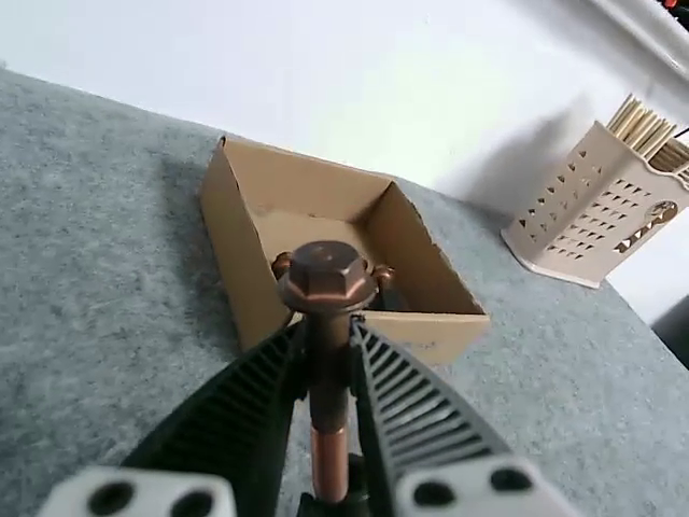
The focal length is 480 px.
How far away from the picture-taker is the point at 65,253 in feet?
0.828

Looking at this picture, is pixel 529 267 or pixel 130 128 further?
pixel 529 267

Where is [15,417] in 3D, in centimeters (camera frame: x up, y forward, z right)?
(-6.1, 18.6, -12.6)

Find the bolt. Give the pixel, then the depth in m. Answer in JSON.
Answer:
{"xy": [327, 278], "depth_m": 0.105}

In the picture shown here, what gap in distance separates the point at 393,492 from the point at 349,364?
0.044m

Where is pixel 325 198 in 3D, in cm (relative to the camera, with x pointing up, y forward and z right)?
(4.7, 38.9, -1.6)

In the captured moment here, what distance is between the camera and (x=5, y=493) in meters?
0.167

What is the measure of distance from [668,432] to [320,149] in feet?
1.340

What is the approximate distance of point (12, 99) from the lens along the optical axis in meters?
0.317

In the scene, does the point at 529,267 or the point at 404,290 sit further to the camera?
the point at 529,267

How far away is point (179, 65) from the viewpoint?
0.378 metres

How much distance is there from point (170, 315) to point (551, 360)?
0.323 meters

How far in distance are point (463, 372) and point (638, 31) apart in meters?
0.372

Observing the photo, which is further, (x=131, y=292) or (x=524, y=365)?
(x=524, y=365)

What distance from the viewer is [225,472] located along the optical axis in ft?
0.270

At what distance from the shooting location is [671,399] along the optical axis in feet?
1.585

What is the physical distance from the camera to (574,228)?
0.512 m

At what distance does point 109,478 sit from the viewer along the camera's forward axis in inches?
2.93
